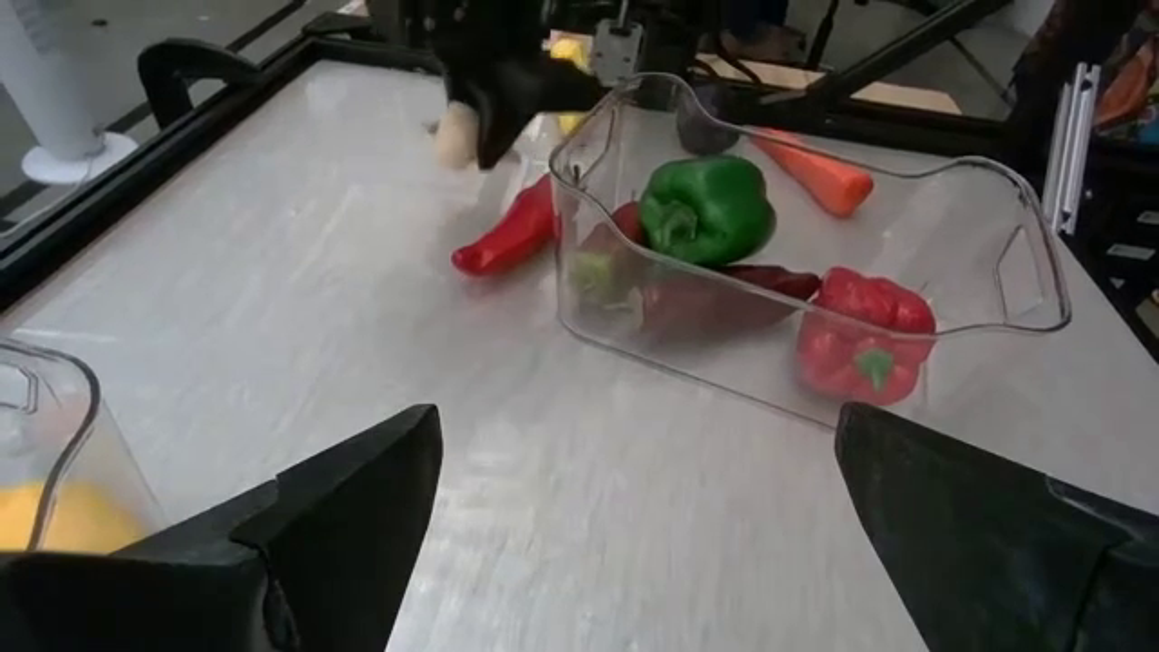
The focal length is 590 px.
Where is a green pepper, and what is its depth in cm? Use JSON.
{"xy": [707, 209], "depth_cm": 33.8}
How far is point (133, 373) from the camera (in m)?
0.312
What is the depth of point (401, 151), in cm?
49.7
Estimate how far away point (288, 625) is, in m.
0.063
